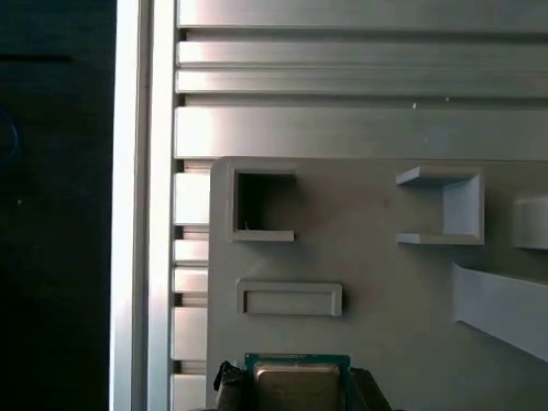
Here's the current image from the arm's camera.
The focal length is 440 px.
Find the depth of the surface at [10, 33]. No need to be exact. 45 inches.
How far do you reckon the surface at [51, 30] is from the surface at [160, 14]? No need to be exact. 42 inches.
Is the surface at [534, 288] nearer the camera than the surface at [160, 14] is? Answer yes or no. Yes.
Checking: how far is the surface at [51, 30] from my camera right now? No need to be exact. 45 inches.
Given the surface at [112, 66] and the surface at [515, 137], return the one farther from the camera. The surface at [112, 66].
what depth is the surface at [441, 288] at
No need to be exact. 10 inches.
